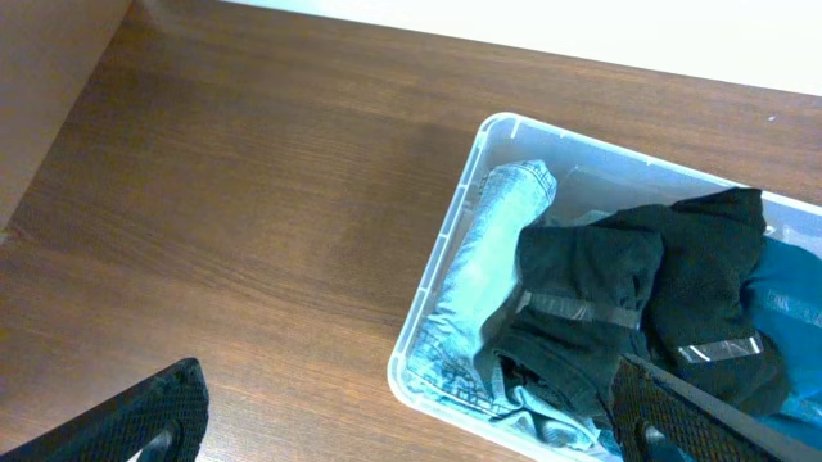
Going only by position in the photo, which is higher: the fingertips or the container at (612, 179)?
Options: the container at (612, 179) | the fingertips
the container at (612, 179)
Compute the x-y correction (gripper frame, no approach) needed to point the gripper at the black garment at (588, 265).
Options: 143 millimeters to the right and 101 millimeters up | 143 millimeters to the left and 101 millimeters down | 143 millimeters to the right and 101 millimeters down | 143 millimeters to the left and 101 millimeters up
143 millimeters to the right and 101 millimeters down
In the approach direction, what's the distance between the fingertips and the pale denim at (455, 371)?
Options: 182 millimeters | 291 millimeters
182 millimeters
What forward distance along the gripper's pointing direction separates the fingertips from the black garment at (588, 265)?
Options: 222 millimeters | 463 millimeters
222 millimeters
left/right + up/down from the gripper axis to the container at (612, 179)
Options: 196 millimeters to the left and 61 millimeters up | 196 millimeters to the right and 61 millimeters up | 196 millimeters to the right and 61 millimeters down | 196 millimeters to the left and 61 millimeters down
196 millimeters to the right and 61 millimeters down
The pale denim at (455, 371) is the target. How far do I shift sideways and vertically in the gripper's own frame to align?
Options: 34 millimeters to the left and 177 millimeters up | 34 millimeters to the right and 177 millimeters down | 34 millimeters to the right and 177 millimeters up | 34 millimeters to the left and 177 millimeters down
34 millimeters to the right and 177 millimeters down
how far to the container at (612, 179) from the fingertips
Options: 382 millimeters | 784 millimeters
382 millimeters
